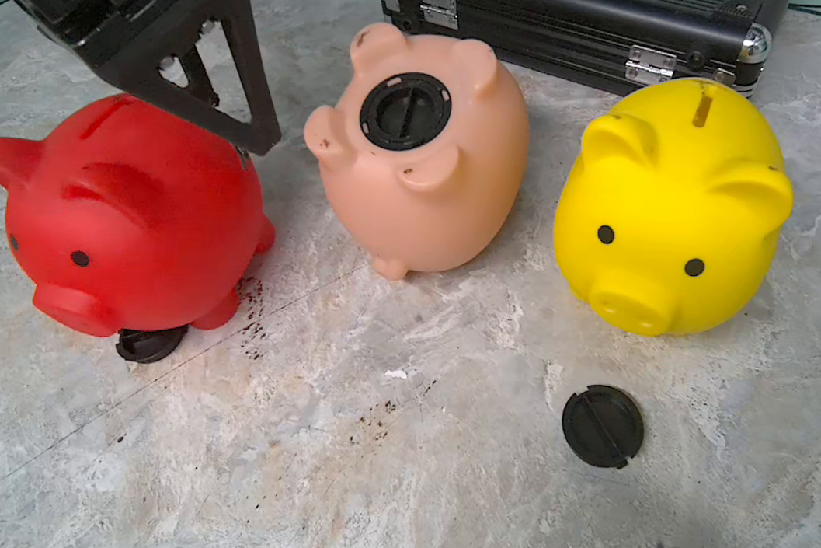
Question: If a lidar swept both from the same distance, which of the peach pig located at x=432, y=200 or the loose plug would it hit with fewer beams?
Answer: The loose plug

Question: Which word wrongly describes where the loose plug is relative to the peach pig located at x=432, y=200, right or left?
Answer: Left

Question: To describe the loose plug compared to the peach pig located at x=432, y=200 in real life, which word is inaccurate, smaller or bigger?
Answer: Bigger

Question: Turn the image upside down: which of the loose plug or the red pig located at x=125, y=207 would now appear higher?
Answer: The loose plug

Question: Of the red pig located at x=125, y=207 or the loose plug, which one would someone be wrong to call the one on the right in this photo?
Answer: The red pig

